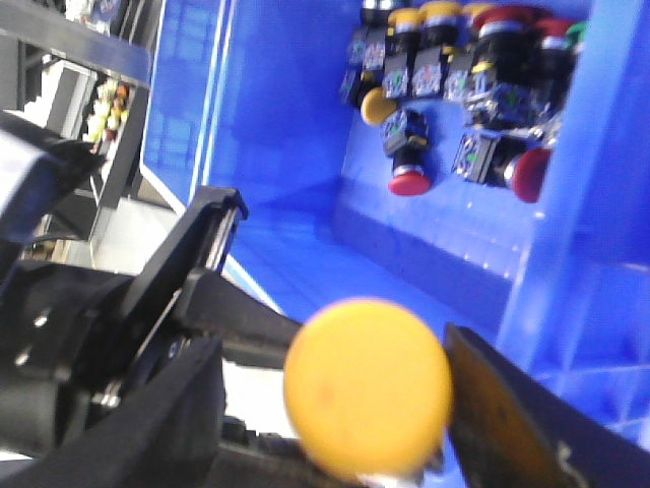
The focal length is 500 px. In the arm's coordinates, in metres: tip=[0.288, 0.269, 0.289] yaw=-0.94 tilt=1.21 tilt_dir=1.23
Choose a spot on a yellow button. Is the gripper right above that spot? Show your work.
Yellow button: pixel (369, 375)
Going straight down, the gripper lands at: (332, 368)
Gap right in the image ≈ 0.014 m
Gap up in the image ≈ -0.005 m
Image right, in the arm's axes = (cos(yaw), sin(yaw)) = (cos(-0.94), sin(-0.94)) = (0.590, -0.808)
Image up, in the arm's axes = (-sin(yaw), cos(yaw)) = (0.808, 0.590)
Move = gap right * image right + gap up * image up = 0.014 * (0.590, -0.808) + (-0.005) * (0.808, 0.590) = (0.004, -0.014) m
New position = tip + move = (0.288, 0.269) + (0.004, -0.014) = (0.292, 0.255) m
Distance to move = sqrt(0.004^2 + (-0.014)^2) = 0.015 m
Lined up (within 0.02 m)? 0.015 < 0.02, so yes
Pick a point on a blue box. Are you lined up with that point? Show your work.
Blue box: pixel (546, 277)
Going straight down, the gripper lands at: (332, 368)
Gap right in the image ≈ 0.013 m
Gap up in the image ≈ 0.035 m
Image right, in the arm's axes = (cos(yaw), sin(yaw)) = (cos(-0.94), sin(-0.94)) = (0.590, -0.808)
Image up, in the arm's axes = (-sin(yaw), cos(yaw)) = (0.808, 0.590)
Move = gap right * image right + gap up * image up = 0.013 * (0.590, -0.808) + 0.035 * (0.808, 0.590) = (0.036, 0.010) m
New position = tip + move = (0.288, 0.269) + (0.036, 0.010) = (0.324, 0.279) m
Distance to move = sqrt(0.036^2 + 0.010^2) = 0.037 m
Lined up (within 0.02 m)? 0.037 >= 0.02, so no
